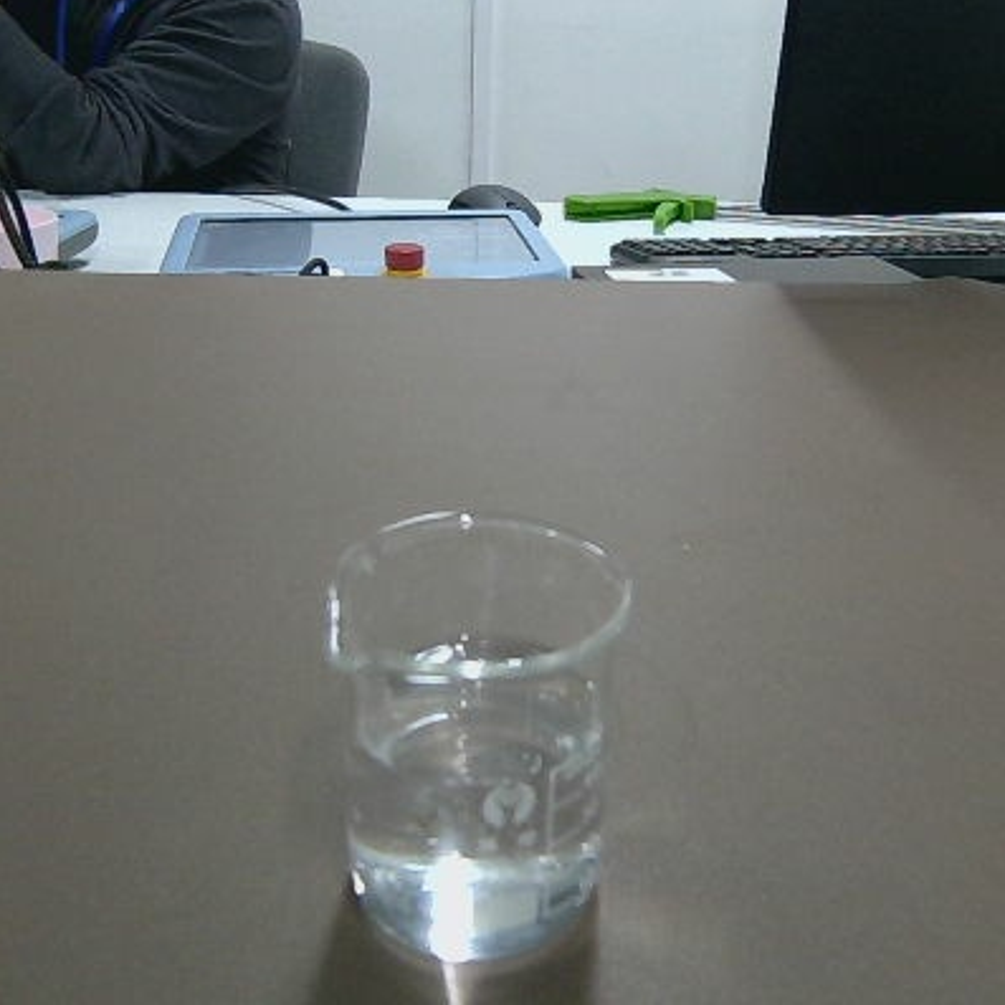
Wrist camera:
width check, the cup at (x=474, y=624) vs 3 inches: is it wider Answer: no
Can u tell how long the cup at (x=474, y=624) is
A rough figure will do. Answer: 3 inches
